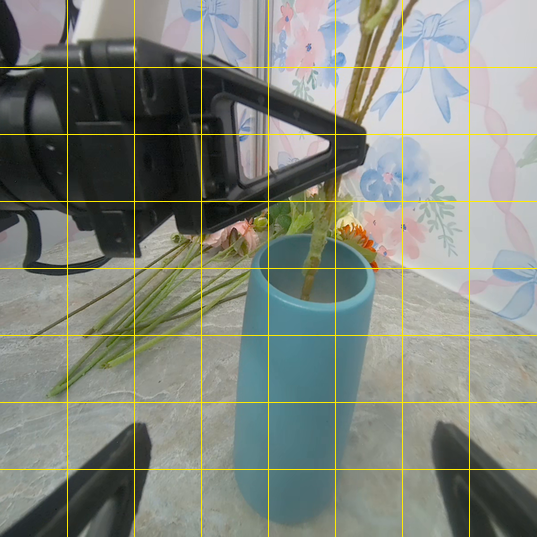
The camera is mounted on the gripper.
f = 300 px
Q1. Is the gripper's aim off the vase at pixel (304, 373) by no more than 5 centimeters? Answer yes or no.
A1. Yes

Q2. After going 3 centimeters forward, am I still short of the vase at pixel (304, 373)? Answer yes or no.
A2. Yes

